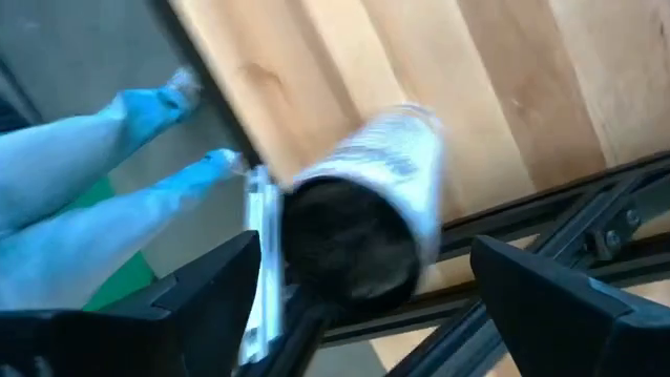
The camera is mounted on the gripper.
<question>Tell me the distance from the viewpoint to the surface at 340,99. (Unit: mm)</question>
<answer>around 253 millimeters</answer>
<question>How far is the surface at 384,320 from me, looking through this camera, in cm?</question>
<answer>around 28.8 centimeters</answer>
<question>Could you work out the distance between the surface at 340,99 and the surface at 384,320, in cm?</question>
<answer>around 18.7 centimeters</answer>
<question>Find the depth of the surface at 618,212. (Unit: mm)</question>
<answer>around 173 millimeters</answer>
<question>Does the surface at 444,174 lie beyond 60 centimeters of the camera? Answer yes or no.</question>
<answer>no</answer>
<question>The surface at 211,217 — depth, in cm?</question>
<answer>around 155.5 centimeters</answer>
